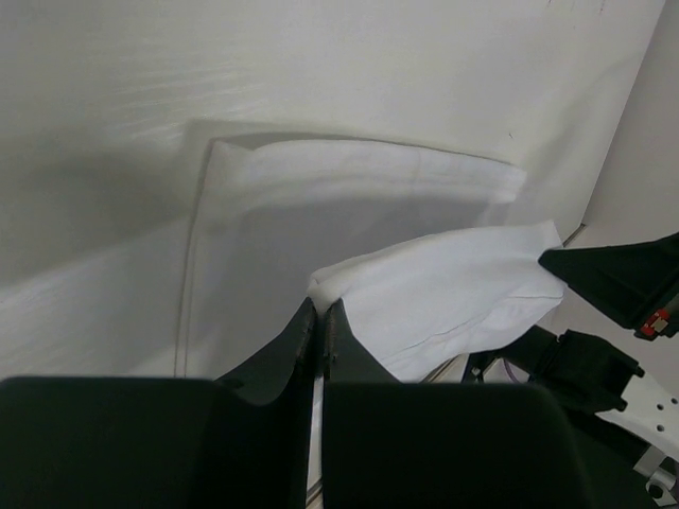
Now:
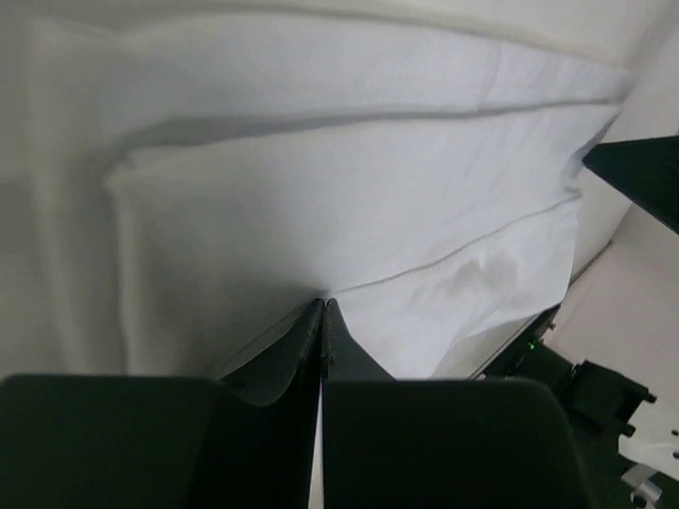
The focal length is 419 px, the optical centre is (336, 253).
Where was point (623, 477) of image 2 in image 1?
[635, 467]
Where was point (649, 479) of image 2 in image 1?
[661, 466]
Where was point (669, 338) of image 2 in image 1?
hidden
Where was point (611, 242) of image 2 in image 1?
[584, 225]
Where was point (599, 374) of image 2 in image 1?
[585, 343]
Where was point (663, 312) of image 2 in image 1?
hidden
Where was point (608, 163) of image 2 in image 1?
moved
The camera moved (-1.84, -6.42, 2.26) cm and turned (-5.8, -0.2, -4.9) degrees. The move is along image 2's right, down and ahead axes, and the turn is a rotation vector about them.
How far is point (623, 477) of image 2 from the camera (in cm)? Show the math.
Match in image 1: (635, 467)
Lens distortion: too large to triangulate
Depth by eye ≈ 84.6 cm
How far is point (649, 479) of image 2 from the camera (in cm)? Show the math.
Match in image 1: (661, 466)
Lens distortion: too large to triangulate
Depth by eye ≈ 82.5 cm
